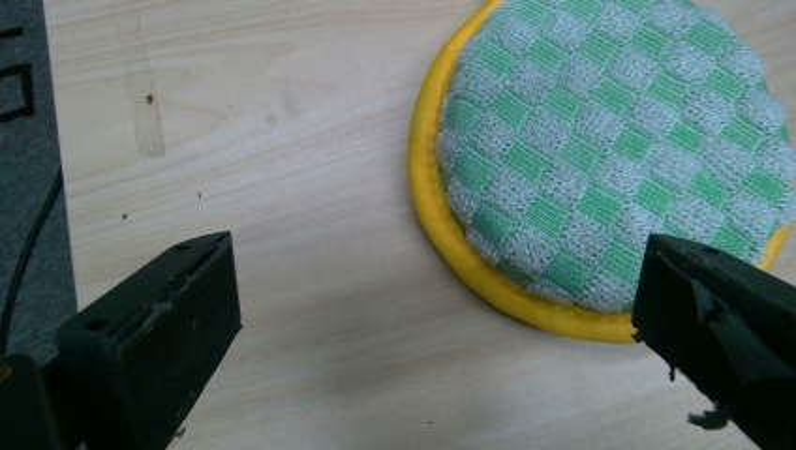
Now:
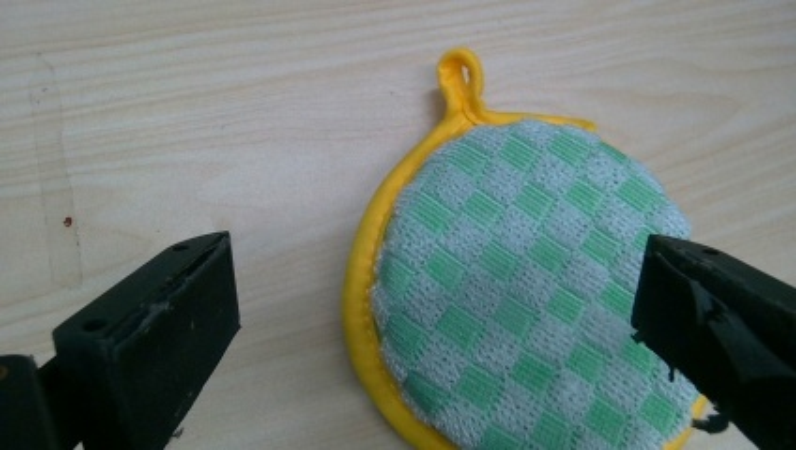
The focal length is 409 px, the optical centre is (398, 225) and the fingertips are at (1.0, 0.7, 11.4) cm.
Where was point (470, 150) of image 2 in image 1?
[532, 3]
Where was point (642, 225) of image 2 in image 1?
[714, 68]
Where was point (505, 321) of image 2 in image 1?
[573, 157]
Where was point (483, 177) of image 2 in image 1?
[546, 26]
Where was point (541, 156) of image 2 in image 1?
[605, 6]
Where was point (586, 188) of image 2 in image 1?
[652, 34]
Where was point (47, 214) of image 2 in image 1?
[131, 93]
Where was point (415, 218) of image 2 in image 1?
[480, 63]
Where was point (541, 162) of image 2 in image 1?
[605, 11]
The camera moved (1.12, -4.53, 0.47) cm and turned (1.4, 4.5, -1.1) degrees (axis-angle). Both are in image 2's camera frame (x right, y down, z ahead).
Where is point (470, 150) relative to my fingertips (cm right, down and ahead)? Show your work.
Match in image 1: (532, 3)
Lens distortion: small
With the camera's turn undone = (532, 3) rotated by (-1.4, -4.5, 1.1) degrees = (500, 23)
Shift in y = 23 - 150 = -127 px
Pixels from centre = 23 - 225 = -202 px
Depth = (focal length * move down - pixels from centre * move ahead) / shift = (409 * (-4.53) - (-202) * 0.47) / (-127) = (-1852.77 - (-94.94)) / (-127) = -1757.83 / (-127) = 13.8 cm
Right of the camera = (x - centre x) * depth / focal length = (470 - 398) * 13.8 / 409 = 2.4 cm
Down from the camera = (y - centre y) * depth / focal length = (150 - 225) * 13.8 / 409 = -2.5 cm
From the fingertips = (right, down, depth) - fingertips = (2.4, -2.5, 13.8) - (1.0, 0.7, 11.4) = (1.4, -3.2, 2.4) cm
Between the fingers? no
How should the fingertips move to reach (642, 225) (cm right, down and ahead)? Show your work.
Match in image 1: (714, 68)
Lens distortion: small
With the camera's turn undone = (714, 68) rotated by (-1.4, -4.5, 1.1) degrees = (666, 93)
Shift in y = 93 - 225 = -132 px
Pixels from centre = 93 - 225 = -132 px
Depth = (focal length * move down - pixels from centre * move ahead) / shift = (409 * (-4.53) - (-132) * 0.47) / (-132) = (-1852.77 - (-62.04)) / (-132) = -1790.73 / (-132) = 13.6 cm
Right of the camera = (x - centre x) * depth / focal length = (642 - 398) * 13.6 / 409 = 8.1 cm
Down from the camera = (y - centre y) * depth / focal length = (225 - 225) * 13.6 / 409 = 0.0 cm
From the fingertips = (right, down, depth) - fingertips = (8.1, 0.0, 13.6) - (1.0, 0.7, 11.4) = (7.1, -0.7, 2.2) cm
Between the fingers? no
